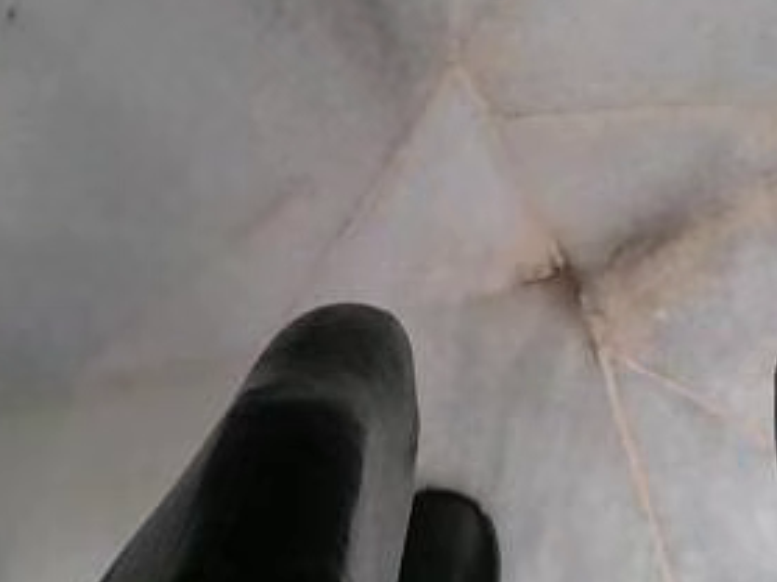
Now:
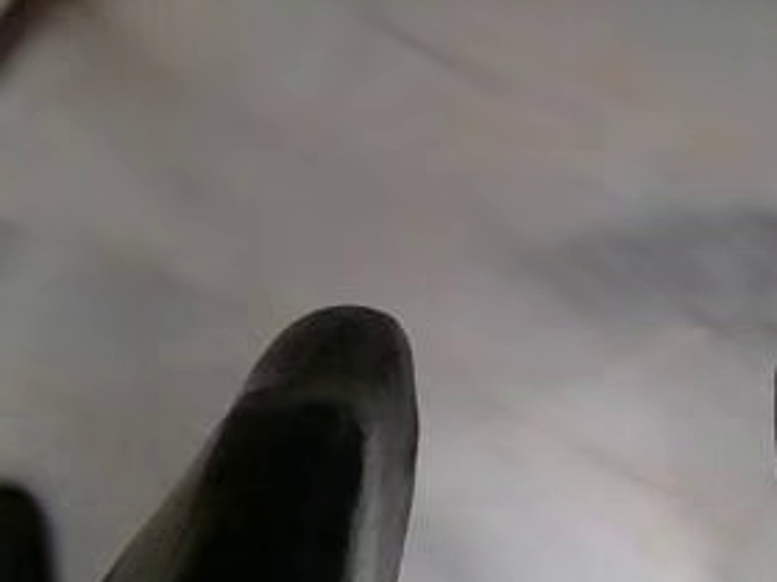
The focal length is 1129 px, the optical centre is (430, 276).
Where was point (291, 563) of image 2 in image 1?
on the gripper
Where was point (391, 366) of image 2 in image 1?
on the gripper
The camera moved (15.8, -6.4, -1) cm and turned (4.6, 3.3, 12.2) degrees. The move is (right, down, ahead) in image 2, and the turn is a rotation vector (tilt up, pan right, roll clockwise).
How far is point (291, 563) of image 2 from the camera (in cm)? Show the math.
Match in image 1: it moves with the camera, so can't triangulate
Depth by eye ~ 6.3 cm
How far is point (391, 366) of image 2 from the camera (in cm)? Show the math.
Match in image 1: it moves with the camera, so can't triangulate
Depth by eye ~ 9.6 cm
